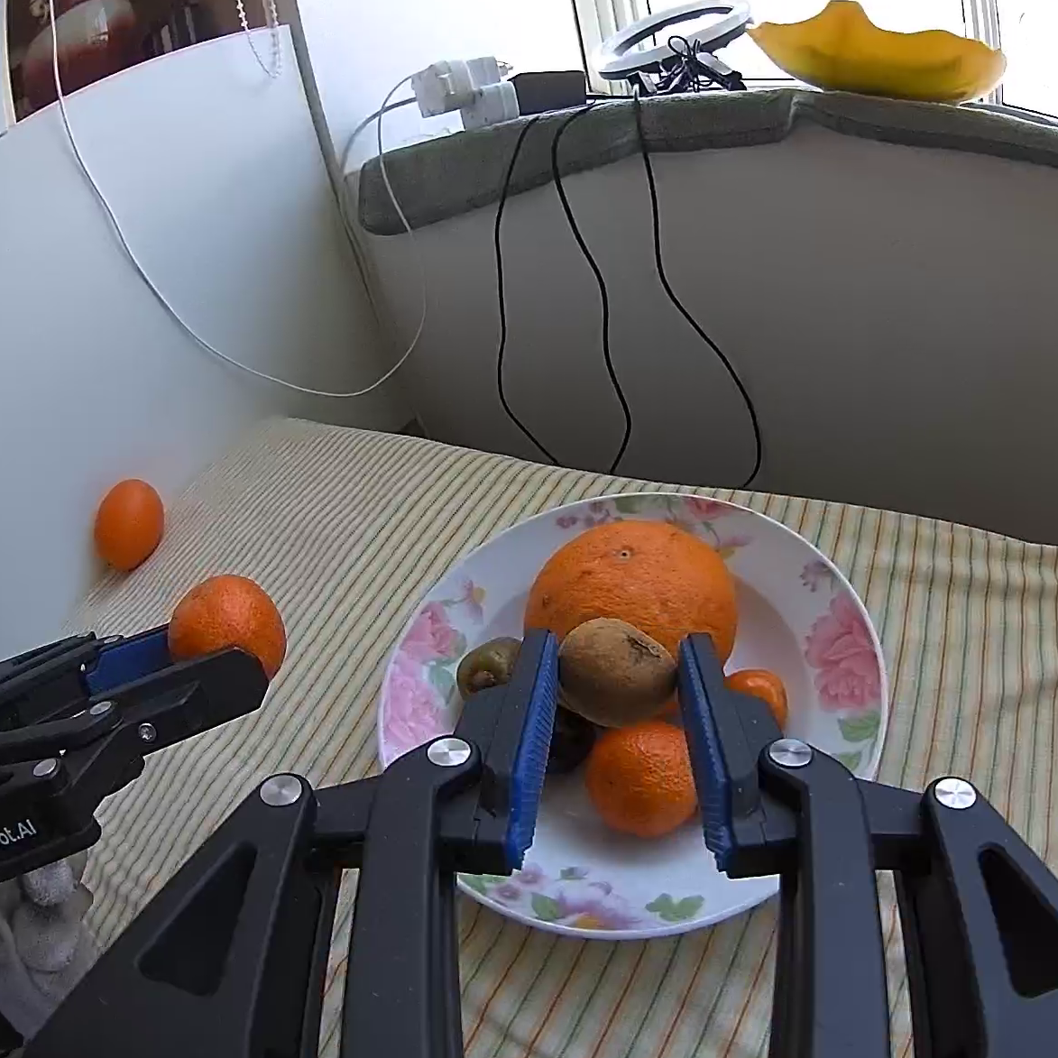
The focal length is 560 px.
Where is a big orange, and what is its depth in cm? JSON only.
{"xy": [645, 574], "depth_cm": 16.8}
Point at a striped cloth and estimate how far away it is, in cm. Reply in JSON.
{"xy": [1016, 643], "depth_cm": 18.1}
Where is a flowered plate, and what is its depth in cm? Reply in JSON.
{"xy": [585, 878], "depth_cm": 13.6}
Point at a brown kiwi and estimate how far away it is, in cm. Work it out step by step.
Position in the image: (615, 676)
Opposite edges: (560, 647), (666, 700)
Size in pixels = sqrt((666 - 560)^2 + (700 - 647)^2) = 119 px
Physical size: about 2.6 cm
Depth = focal length * physical size / size in pixels = 560 * 2.6 / 119 = 12.2 cm
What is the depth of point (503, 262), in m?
0.417
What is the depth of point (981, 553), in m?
0.216
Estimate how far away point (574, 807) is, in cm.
16.8
